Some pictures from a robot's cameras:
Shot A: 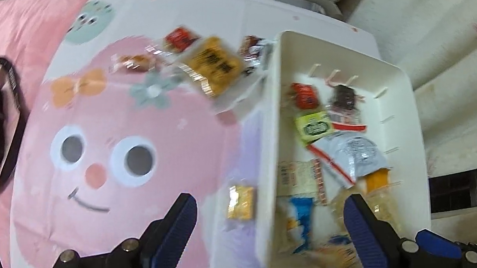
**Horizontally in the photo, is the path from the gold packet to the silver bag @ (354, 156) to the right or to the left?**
right

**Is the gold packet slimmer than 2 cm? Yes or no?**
no

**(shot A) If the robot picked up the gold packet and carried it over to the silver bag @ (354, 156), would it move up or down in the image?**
up

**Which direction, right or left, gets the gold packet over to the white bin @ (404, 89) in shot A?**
right

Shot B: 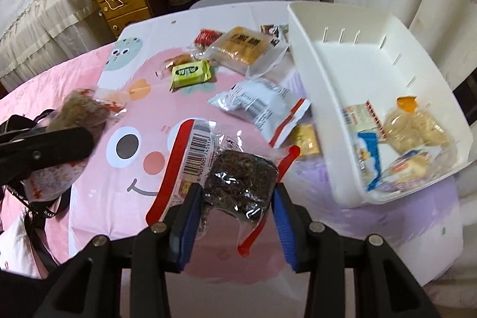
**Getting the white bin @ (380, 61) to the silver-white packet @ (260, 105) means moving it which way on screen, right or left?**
left

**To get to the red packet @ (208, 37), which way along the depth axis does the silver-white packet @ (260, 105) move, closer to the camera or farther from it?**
farther

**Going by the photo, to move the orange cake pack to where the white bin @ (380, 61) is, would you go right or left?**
right

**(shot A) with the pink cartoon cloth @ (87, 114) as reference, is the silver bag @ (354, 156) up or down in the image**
down

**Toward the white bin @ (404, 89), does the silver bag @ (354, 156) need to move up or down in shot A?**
up

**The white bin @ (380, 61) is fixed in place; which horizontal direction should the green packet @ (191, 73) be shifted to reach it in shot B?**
right

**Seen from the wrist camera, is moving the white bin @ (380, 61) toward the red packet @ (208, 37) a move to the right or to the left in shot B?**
left

